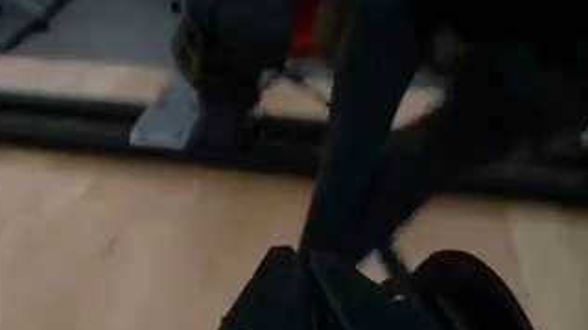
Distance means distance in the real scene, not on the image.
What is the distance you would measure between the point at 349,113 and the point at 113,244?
334 mm

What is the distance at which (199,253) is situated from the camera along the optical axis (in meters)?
0.437

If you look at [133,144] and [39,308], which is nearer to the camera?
[39,308]

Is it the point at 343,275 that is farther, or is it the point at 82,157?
the point at 82,157

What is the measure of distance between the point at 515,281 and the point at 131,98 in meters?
0.398

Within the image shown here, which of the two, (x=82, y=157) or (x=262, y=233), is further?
(x=82, y=157)

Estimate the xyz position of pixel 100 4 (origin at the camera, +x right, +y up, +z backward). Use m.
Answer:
(-0.973, 0.803, -2.937)

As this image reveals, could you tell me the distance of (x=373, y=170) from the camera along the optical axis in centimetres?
15.0

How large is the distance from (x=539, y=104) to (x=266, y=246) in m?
0.318

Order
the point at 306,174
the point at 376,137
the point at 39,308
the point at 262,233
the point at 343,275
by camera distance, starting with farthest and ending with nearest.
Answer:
1. the point at 306,174
2. the point at 262,233
3. the point at 39,308
4. the point at 376,137
5. the point at 343,275

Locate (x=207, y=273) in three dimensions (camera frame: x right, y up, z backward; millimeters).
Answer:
(-62, -78, -421)

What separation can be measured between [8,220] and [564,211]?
44.8cm

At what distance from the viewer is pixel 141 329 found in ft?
1.235

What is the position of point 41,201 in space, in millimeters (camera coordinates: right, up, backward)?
(-208, -30, -477)

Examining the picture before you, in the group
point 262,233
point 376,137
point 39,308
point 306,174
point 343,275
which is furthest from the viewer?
point 306,174

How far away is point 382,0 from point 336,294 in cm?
8.9

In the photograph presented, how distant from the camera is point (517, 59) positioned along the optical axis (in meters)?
0.152

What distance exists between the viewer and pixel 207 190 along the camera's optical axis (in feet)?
1.640

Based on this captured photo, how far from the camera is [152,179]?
50.9 cm

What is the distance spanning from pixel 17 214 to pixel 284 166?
0.223m

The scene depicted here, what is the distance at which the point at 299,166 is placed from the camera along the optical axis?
0.515 meters

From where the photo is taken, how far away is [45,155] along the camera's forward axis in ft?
1.749

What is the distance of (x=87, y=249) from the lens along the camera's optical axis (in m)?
0.434
